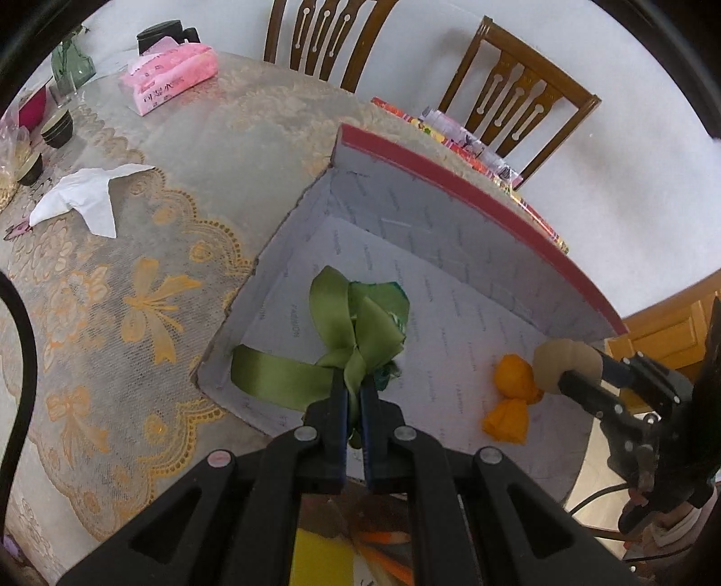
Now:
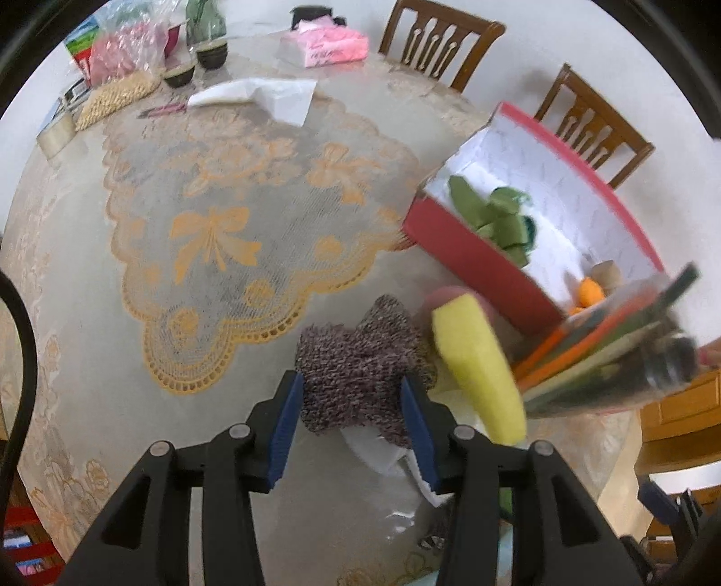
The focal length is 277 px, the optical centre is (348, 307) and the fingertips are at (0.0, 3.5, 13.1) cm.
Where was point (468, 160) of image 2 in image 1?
[317, 219]
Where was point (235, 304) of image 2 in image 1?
[112, 487]
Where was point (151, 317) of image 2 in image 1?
[70, 494]
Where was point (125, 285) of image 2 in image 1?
[43, 464]
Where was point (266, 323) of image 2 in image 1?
[137, 504]
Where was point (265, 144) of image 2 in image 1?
[86, 281]
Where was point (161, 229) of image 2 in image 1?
[42, 411]
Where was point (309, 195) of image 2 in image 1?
[126, 359]
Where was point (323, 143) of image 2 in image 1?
[134, 262]
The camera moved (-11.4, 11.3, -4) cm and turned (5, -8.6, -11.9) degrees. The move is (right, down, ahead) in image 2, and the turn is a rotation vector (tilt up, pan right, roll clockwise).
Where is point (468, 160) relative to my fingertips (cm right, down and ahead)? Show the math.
In image 1: (317, 219)
Lens distortion: too large to triangulate
Depth by eye ≈ 25.0 cm
Right of the camera ≈ 13.1 cm
Down from the camera ≈ -16.1 cm
From the fingertips = (right, down, depth) - fingertips = (13.1, -16.1, 25.0) - (0.0, 3.5, 13.1) = (13.1, -19.6, 11.9) cm
Is that point where the fingertips would close? no
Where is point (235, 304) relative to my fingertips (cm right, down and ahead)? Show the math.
In image 1: (112, 487)
Lens distortion: too large to triangulate
Depth by eye ≈ 17.3 cm
Right of the camera ≈ -7.5 cm
Down from the camera ≈ -0.3 cm
From the fingertips = (right, down, depth) - fingertips = (-7.5, -0.3, 17.3) - (0.0, 3.5, 13.1) = (-7.5, -3.8, 4.2) cm
Is that point where the fingertips would close? no
